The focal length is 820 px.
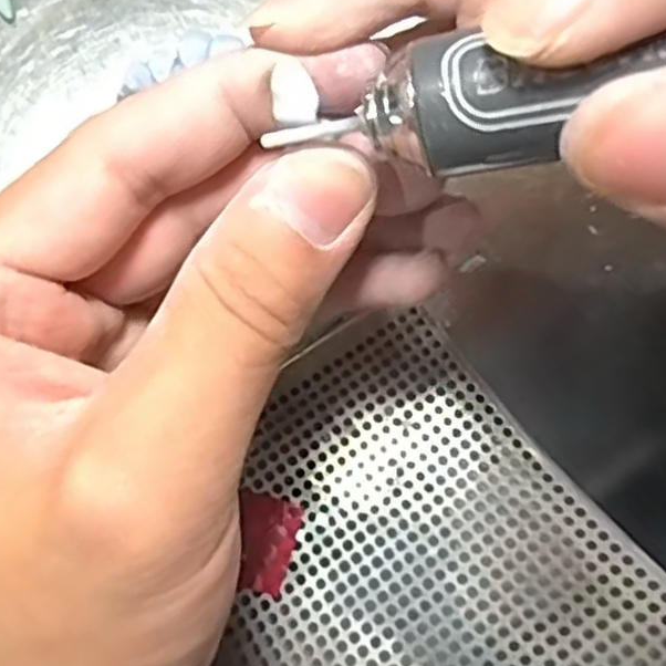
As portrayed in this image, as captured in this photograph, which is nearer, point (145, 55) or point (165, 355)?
point (165, 355)

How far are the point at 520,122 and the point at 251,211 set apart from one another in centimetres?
4.4

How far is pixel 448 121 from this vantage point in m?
0.112

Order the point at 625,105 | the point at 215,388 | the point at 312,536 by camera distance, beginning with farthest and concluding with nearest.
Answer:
the point at 312,536
the point at 215,388
the point at 625,105

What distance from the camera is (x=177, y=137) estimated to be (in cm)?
12.7

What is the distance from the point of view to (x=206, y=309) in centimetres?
12.5

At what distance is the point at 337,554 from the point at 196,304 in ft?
0.346

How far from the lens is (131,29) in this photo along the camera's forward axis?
22.6 centimetres

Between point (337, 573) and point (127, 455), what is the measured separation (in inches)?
4.18

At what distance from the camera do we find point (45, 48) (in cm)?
22.1

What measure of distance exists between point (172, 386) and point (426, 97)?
55mm

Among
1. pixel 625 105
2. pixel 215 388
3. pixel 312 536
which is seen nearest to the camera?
pixel 625 105

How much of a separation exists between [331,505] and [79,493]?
10.9cm

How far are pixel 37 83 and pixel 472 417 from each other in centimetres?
15.1

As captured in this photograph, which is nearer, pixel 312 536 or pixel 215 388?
pixel 215 388

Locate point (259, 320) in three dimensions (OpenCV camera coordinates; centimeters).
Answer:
(-1.1, -0.2, 12.7)

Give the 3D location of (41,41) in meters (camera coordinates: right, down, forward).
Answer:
(-0.084, -0.084, 0.221)

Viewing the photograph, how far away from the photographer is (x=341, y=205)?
0.432 feet

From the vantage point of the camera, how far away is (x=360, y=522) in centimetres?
21.4

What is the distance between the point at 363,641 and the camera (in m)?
0.201

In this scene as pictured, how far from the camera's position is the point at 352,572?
0.686ft

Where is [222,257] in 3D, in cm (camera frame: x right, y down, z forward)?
(-1.7, -1.2, 12.8)

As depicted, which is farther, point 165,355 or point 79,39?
point 79,39
